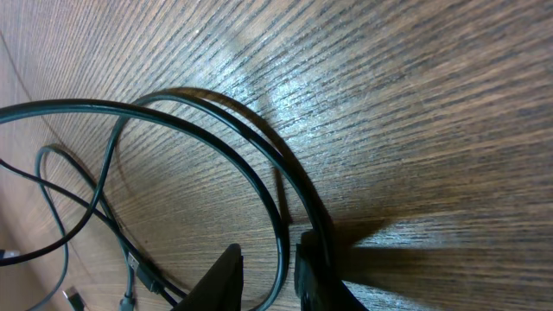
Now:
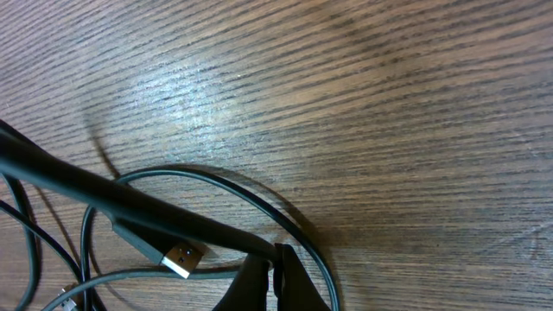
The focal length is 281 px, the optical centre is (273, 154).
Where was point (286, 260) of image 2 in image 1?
on the gripper
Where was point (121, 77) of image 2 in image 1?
[125, 71]
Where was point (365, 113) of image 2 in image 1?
[325, 21]
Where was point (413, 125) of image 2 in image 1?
[387, 13]
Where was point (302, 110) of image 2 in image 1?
[261, 45]
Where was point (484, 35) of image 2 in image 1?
out of view
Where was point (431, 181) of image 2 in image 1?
[436, 87]
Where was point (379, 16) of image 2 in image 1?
out of view
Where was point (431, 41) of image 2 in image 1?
out of view
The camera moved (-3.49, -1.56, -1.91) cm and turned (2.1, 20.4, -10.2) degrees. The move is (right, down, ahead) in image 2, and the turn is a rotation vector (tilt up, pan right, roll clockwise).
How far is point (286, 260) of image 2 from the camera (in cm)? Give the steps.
In image 1: it moves with the camera, so can't triangulate
Depth by eye ≈ 7.8 cm
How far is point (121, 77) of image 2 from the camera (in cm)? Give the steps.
In image 1: (125, 71)
Lens distortion: small
With the camera's turn undone = (125, 71) rotated by (-2.1, -20.4, 10.2) degrees = (-12, 16)
Disparity in x = -12 − 121 = -133 px
Pixels from centre = -12 − 273 = -285 px
Depth = (focal length × move right − pixels from centre × move ahead) ÷ disparity = (281 × (-3.49) − (-285) × (-1.91)) ÷ (-133) = (-980.69 − 544.35) ÷ (-133) = -1525.04 ÷ (-133) = 11.5 cm
